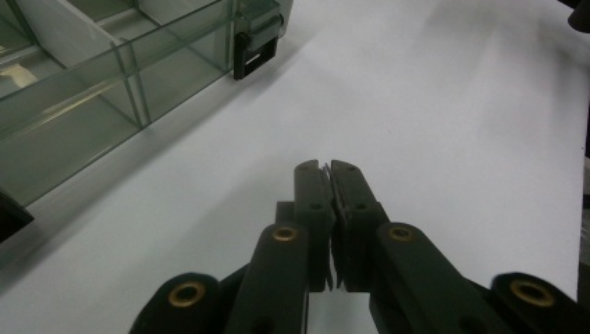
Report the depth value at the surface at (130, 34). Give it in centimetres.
I'd estimate 14.6 cm.
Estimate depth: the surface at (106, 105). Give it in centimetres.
9.6 cm, roughly.
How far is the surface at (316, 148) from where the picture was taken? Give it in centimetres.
That's 13.7 cm.
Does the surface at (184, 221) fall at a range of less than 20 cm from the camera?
yes
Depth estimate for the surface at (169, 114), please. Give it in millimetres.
It's roughly 128 mm from the lens.
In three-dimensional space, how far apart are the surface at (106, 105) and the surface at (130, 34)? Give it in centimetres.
I get 7.0 cm.
